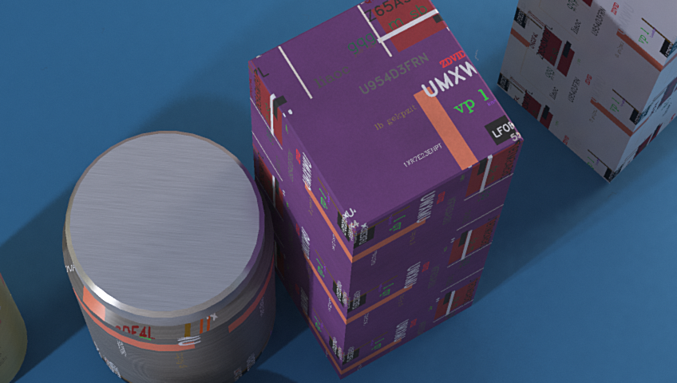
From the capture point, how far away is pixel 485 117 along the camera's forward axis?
629mm

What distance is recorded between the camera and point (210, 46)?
0.855 m

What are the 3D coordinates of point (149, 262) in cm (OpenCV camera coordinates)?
(-7.3, 2.7, 69.0)

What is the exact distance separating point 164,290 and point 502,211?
0.203 meters

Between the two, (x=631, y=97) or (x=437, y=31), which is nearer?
(x=437, y=31)

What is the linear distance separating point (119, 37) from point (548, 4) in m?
0.219

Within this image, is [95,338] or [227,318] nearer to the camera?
[227,318]

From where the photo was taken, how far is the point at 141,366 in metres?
0.745

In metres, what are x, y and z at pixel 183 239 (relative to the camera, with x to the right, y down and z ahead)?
(-0.060, 0.019, 0.693)

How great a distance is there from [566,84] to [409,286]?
0.133 meters

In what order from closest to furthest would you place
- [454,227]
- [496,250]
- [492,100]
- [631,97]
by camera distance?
[492,100] → [454,227] → [631,97] → [496,250]

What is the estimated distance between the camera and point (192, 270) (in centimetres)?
68.9

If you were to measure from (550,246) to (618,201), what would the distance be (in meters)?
0.039

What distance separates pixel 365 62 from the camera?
2.083ft

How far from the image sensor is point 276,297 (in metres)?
0.811

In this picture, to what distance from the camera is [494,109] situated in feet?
2.066

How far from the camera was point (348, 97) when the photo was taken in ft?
2.067
